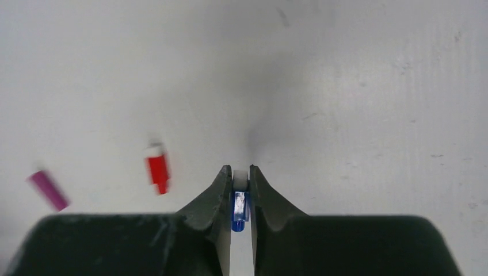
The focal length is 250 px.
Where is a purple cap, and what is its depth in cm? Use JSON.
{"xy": [39, 178], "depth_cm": 22.9}
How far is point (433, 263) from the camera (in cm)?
3.0
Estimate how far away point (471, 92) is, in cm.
15.6
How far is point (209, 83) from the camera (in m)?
0.183
